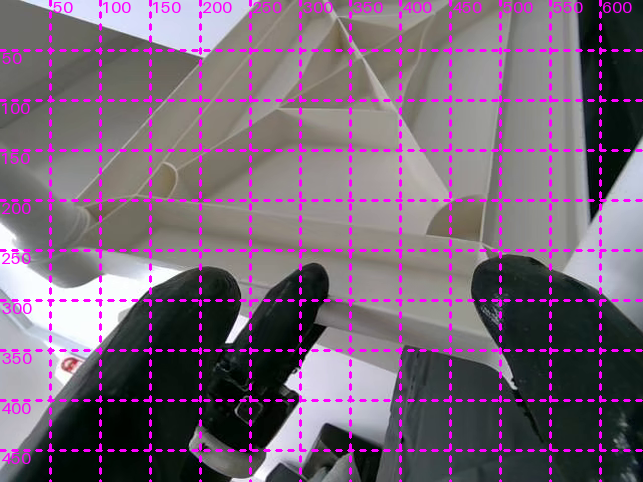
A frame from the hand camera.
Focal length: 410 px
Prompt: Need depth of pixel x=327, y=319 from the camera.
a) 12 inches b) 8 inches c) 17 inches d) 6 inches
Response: b)

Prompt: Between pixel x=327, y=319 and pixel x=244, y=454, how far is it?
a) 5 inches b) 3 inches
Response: b)

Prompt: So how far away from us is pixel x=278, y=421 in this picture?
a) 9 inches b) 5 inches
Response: a)

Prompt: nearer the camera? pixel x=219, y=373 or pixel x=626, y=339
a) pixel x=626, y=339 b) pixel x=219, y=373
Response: a)

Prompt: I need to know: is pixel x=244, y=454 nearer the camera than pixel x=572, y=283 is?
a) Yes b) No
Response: b)

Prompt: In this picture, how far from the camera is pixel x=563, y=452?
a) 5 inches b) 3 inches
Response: b)

